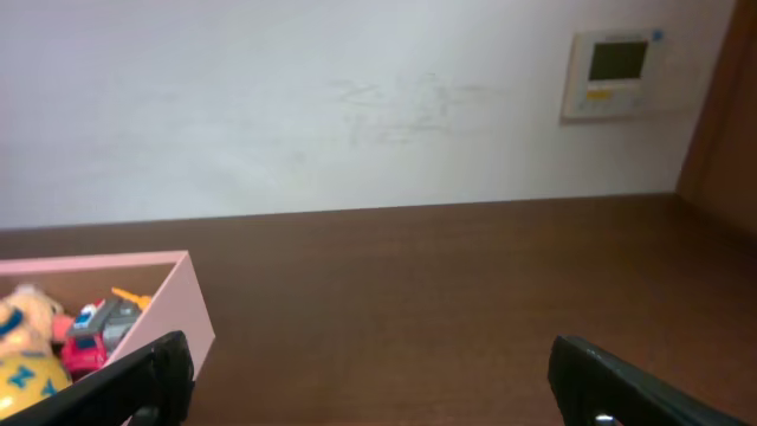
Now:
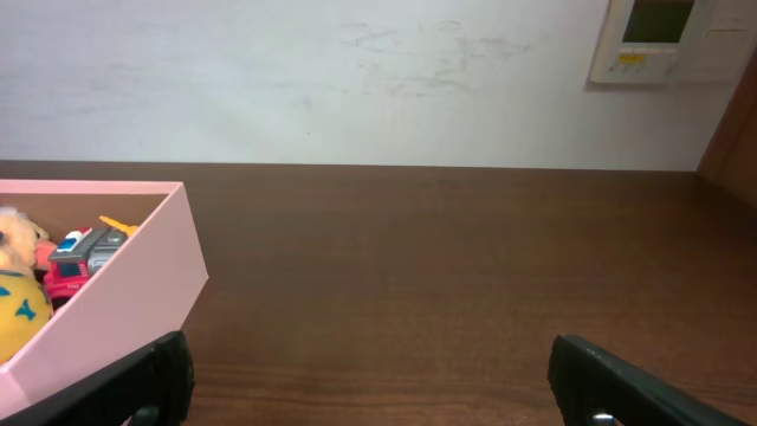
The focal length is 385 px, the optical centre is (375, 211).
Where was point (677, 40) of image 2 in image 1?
[638, 76]
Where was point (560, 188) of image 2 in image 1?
[545, 219]
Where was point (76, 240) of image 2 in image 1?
[90, 314]
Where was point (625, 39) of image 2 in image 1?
[590, 78]
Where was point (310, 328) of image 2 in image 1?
[314, 380]
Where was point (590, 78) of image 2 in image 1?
[563, 115]
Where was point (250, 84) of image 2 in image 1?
[244, 143]
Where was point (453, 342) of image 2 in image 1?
[450, 384]
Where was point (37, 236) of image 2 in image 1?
[53, 310]
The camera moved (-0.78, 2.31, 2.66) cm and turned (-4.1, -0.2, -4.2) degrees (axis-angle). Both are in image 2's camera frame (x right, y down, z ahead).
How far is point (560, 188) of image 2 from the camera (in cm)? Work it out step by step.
Same point in image 1: (545, 219)
Lens distortion: small
Without the rotation = (545, 219) rotated by (4.1, 0.2, 4.2) degrees = (547, 204)
Disparity in y = 204 - 188 = 16 px
Pixels from centre = 204 - 211 = -7 px
Depth = (focal length * move down - pixels from centre * move ahead) / disparity = (385 * 2.31 - (-7) * 2.66) / 16 = (889.35 - (-18.62)) / 16 = 907.97 / 16 = 56.7 cm
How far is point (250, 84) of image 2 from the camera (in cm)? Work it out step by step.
Same point in image 1: (244, 143)
Lens distortion: small
Without the rotation = (244, 143) rotated by (4.1, 0.2, 4.2) degrees = (250, 105)
Disparity in y = 105 - 84 = 21 px
Pixels from centre = 105 - 211 = -106 px
Depth = (focal length * move down - pixels from centre * move ahead) / disparity = (385 * 2.31 - (-106) * 2.66) / 21 = (889.35 - (-281.96)) / 21 = 1171.31 / 21 = 55.8 cm
